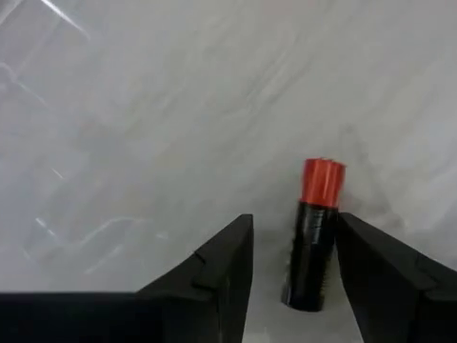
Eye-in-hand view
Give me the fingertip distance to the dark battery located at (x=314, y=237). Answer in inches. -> approx. 0.5 inches
